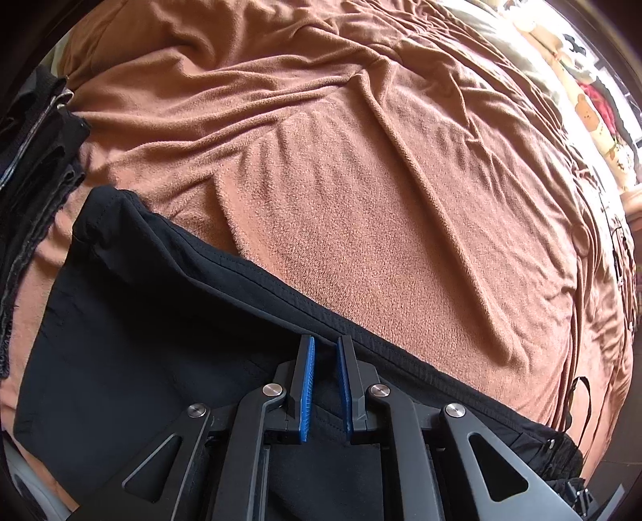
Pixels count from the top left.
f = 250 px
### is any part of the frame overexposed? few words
yes, the top right corner

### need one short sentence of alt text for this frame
A two-jaw gripper hovers over a black garment laid on a wrinkled salmon-brown bed cover.

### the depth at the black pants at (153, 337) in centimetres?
10.8

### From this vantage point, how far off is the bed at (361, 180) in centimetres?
16.6

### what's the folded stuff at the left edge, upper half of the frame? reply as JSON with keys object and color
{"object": "folded clothing", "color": "black"}

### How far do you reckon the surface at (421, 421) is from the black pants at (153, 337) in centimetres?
13.1

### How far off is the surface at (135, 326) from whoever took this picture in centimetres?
10.6

